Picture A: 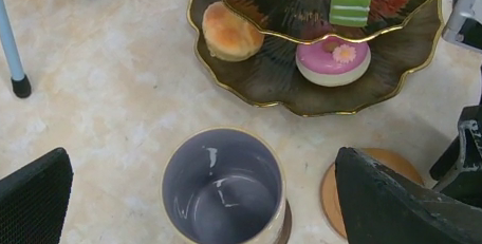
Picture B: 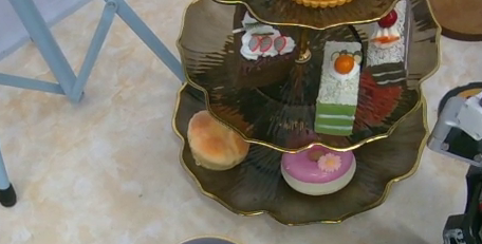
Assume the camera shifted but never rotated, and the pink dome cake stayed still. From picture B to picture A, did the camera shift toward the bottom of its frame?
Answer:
Yes.
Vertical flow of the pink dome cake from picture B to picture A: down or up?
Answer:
Up.
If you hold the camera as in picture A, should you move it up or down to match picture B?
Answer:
Up.
